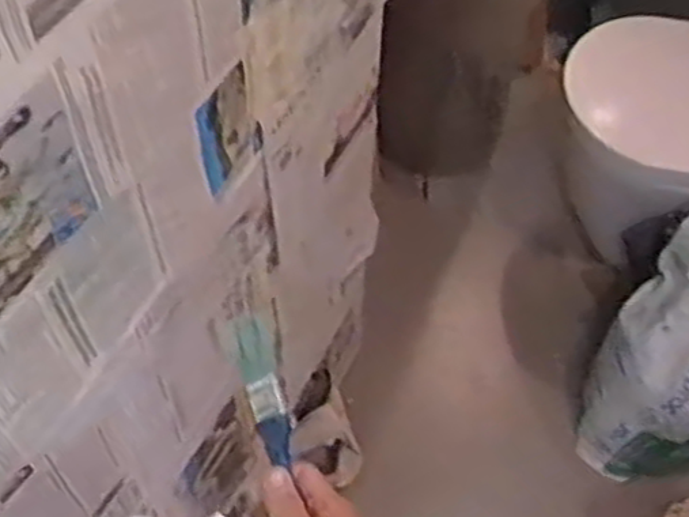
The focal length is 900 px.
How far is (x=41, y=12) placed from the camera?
1.756ft

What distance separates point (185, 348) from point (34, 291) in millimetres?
298

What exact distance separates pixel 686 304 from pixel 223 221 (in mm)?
868

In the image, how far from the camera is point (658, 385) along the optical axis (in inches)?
58.18

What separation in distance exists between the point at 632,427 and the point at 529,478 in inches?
8.35

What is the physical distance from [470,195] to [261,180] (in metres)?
1.129

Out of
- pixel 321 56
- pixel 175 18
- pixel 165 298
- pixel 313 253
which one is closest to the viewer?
pixel 175 18

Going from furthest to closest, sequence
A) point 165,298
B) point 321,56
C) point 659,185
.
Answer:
1. point 659,185
2. point 321,56
3. point 165,298

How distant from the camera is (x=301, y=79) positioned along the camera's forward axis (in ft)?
2.984

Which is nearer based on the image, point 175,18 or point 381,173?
point 175,18

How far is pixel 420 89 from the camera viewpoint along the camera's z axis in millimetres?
1862

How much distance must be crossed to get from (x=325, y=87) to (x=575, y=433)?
100.5cm

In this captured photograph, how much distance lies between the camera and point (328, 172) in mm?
1137

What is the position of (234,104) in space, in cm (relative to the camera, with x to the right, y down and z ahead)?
(-9.9, -13.9, 82.2)

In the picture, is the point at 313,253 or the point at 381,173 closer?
the point at 313,253

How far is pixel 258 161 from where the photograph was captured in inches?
36.28

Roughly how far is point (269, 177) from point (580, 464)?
3.290 feet

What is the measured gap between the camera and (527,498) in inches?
64.79

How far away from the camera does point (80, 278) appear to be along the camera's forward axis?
70.4cm

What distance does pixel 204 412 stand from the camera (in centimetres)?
107.9

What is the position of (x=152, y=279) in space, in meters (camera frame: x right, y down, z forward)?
(-0.169, 0.019, 0.806)

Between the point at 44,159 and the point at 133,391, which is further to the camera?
the point at 133,391

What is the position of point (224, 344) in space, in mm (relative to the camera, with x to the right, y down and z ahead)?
(-137, 99, 1042)
